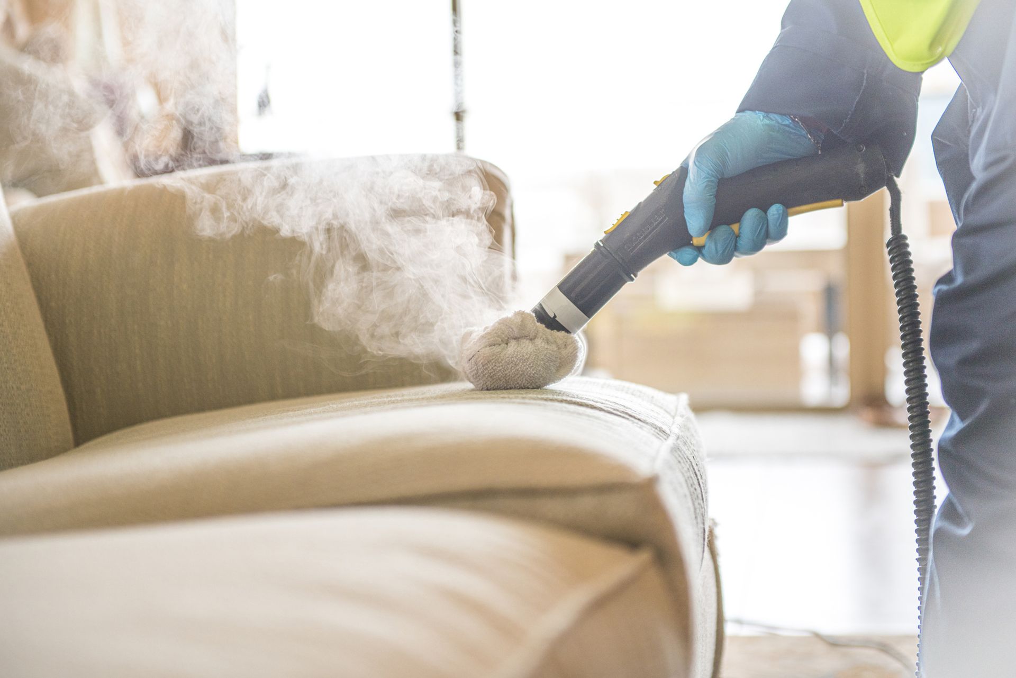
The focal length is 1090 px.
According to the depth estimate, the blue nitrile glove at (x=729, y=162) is 74.8 centimetres from the camera.
